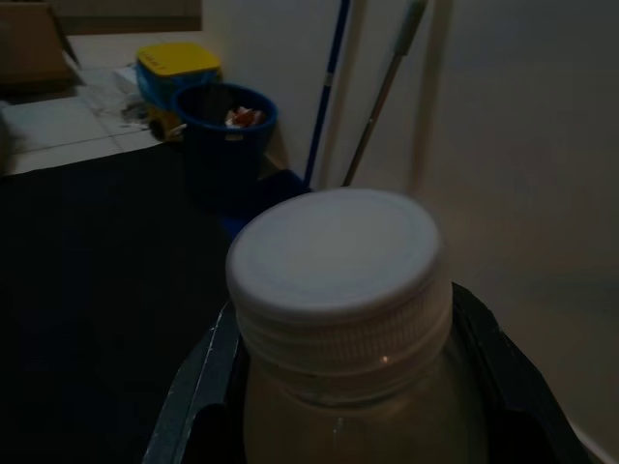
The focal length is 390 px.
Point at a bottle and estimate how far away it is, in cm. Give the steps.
Location: (362, 379)
Edges: (245, 343), (451, 322)
Size in the image = sqrt((451 - 245)**2 + (343 - 322)**2) = 207 px
Actual size ~ 3.6 cm
Distance from the camera = focal length * actual size / size in the image = 390 * 3.6 / 207 = 6.8 cm
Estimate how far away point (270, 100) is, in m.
1.116
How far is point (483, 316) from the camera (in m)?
0.075
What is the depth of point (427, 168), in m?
0.802
